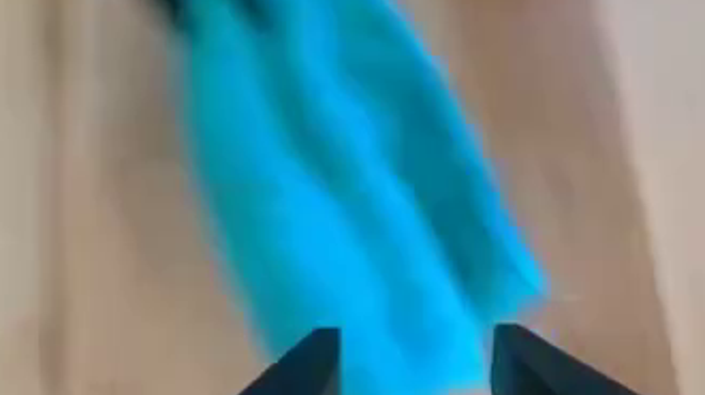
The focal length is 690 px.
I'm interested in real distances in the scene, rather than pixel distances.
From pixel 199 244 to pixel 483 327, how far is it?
91 mm

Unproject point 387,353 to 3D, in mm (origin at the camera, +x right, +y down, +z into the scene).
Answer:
(9, 39, 171)

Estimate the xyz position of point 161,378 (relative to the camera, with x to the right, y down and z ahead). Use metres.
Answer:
(-0.058, 0.055, 0.206)

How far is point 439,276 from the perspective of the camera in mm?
177

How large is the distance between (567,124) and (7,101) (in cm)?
19.8

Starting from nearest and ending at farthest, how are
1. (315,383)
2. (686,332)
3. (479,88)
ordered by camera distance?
(315,383)
(686,332)
(479,88)

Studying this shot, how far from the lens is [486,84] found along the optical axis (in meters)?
0.190

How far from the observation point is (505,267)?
0.174 m

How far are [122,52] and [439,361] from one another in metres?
0.152

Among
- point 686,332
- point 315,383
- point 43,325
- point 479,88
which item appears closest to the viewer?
point 315,383

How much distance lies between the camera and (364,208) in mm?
184

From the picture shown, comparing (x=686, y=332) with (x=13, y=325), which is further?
(x=13, y=325)

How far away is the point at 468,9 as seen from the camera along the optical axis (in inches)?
7.75

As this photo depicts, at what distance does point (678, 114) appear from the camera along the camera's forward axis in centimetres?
17.0

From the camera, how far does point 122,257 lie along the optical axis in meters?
0.221

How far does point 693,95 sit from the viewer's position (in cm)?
17.0

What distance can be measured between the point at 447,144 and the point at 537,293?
0.046 metres

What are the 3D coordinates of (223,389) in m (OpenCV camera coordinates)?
(-0.037, 0.056, 0.198)

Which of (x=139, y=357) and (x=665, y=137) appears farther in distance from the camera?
(x=139, y=357)

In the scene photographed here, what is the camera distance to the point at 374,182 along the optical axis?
0.187 m

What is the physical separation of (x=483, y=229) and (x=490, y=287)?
0.049 ft

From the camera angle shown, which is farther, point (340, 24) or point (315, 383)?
point (340, 24)
